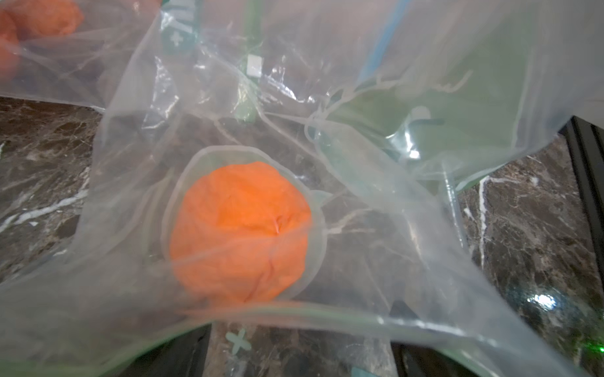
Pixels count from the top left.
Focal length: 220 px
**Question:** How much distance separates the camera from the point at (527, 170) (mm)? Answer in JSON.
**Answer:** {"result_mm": 253}

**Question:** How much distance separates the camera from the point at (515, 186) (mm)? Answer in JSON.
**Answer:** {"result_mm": 236}

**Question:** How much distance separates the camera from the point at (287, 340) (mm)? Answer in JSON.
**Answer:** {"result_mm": 128}

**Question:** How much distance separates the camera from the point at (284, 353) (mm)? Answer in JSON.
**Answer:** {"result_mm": 124}

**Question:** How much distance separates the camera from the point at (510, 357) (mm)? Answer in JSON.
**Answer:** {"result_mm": 148}

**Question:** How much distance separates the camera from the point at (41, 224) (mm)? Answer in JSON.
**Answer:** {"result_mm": 132}

